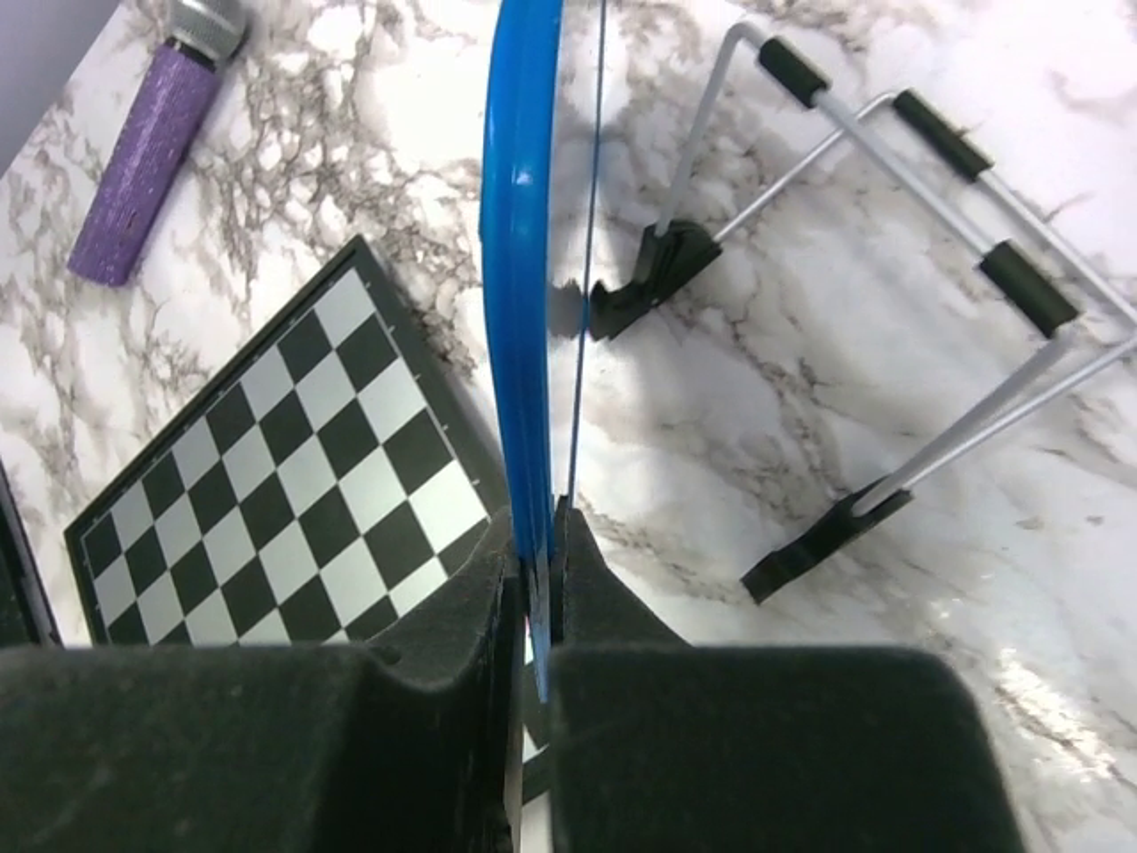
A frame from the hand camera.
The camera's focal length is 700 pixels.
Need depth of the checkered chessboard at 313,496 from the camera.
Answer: 398 millimetres
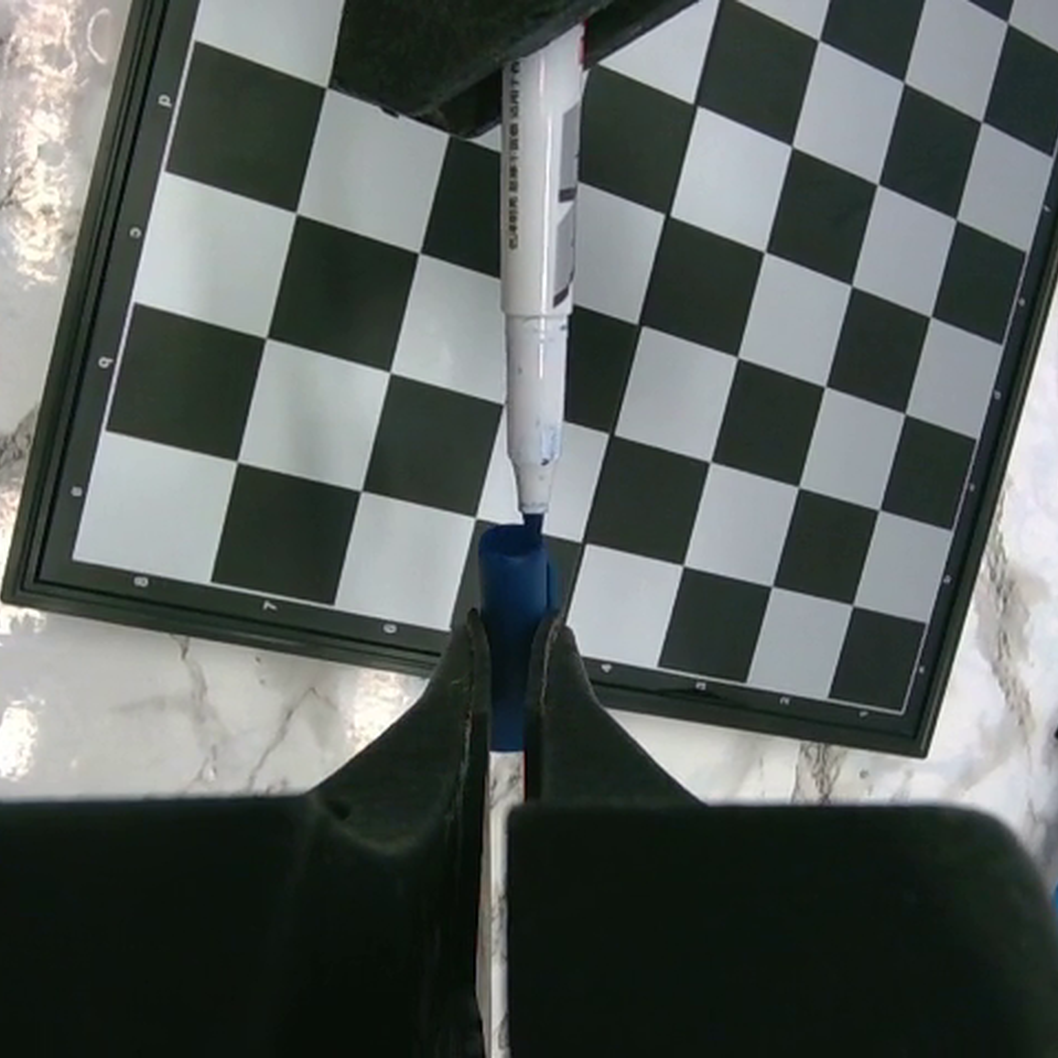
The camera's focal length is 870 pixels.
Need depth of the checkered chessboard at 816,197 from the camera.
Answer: 288 millimetres
